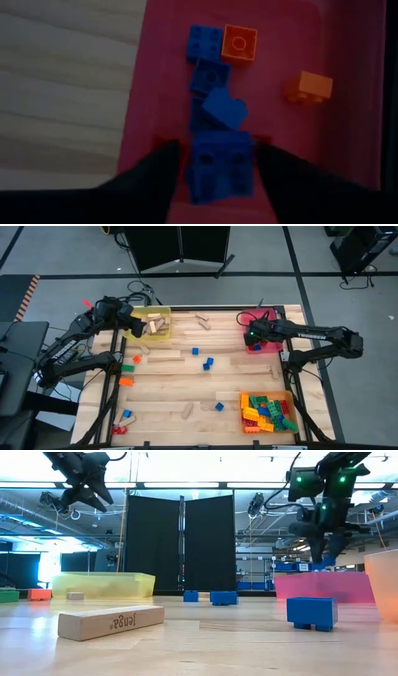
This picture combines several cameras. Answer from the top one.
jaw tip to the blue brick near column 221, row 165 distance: 0.013 m.
